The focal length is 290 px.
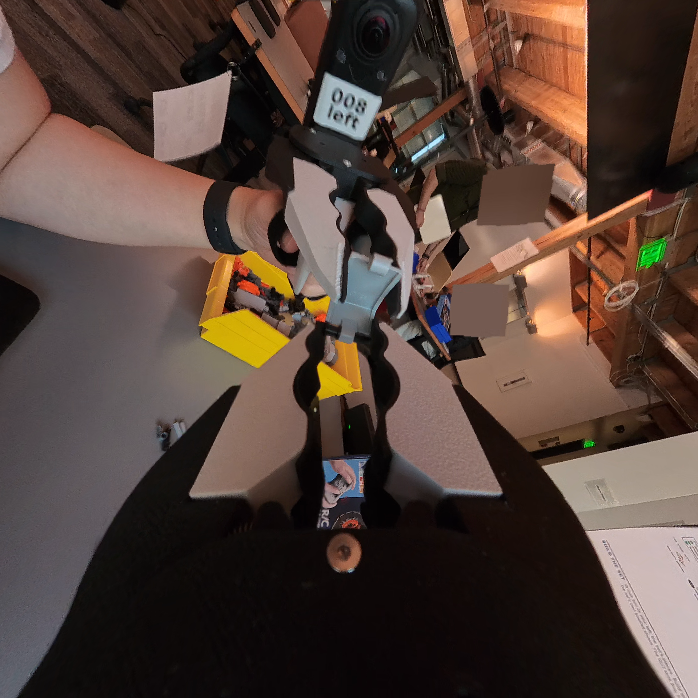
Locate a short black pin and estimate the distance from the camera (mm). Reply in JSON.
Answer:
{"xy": [330, 329], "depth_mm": 132}

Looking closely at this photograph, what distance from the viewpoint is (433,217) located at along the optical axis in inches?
93.92

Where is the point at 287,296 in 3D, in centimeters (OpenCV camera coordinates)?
(-12.8, -11.0, 61.3)

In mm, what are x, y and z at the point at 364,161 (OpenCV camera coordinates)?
(11, -129, 202)

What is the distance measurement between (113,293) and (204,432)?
358mm

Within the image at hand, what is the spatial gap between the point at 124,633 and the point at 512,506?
6.9 cm

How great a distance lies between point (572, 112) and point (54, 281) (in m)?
5.884

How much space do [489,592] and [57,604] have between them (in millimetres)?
320

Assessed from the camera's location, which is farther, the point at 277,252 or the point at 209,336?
the point at 209,336

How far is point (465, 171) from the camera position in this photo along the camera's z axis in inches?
90.85

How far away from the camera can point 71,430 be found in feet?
0.842

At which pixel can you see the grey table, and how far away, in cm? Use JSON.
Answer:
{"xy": [94, 358], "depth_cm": 29.3}

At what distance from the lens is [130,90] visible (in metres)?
1.576

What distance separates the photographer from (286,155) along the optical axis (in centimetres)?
16.7

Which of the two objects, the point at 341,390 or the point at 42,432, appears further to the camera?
the point at 341,390

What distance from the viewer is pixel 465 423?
0.080m

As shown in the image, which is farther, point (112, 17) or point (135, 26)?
point (135, 26)

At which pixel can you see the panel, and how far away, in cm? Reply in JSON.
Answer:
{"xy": [358, 298], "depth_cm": 13.5}

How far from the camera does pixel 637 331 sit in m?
4.469

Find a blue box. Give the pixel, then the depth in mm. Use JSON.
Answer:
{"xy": [341, 487], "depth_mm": 448}

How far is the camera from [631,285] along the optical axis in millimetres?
3728
